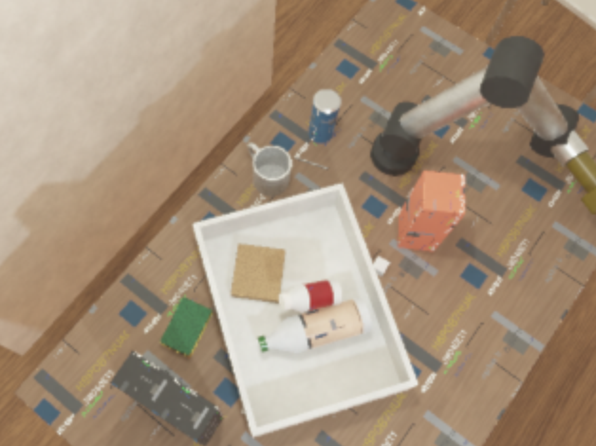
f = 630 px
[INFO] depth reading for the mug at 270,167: 1.33 m.
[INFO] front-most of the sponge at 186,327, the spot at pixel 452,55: The sponge at 186,327.
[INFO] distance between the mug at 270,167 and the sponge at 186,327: 0.38 m.
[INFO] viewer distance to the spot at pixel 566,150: 1.28 m.
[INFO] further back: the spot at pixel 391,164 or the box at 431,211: The spot at pixel 391,164.
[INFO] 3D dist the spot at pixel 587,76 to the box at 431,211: 1.58 m.
